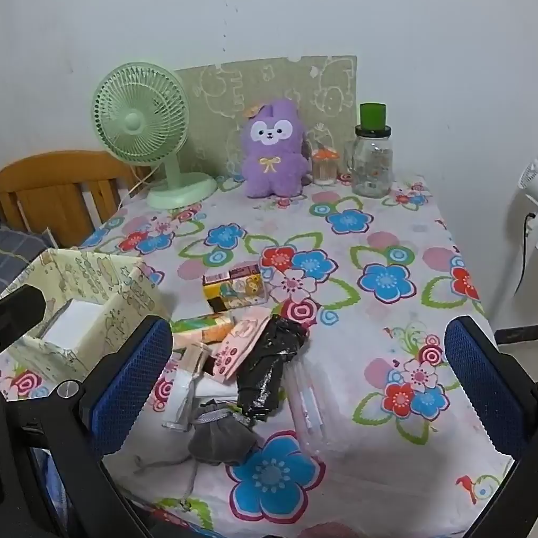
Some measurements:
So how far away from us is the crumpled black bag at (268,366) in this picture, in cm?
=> 28.0 centimeters.
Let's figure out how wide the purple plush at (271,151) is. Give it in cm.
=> 13.0 centimeters.
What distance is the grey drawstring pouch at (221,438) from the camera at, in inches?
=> 8.8 inches.
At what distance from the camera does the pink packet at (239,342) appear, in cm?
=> 30.0 centimeters.
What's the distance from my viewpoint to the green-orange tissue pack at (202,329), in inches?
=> 12.7 inches.
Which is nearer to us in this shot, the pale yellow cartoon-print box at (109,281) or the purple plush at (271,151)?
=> The pale yellow cartoon-print box.
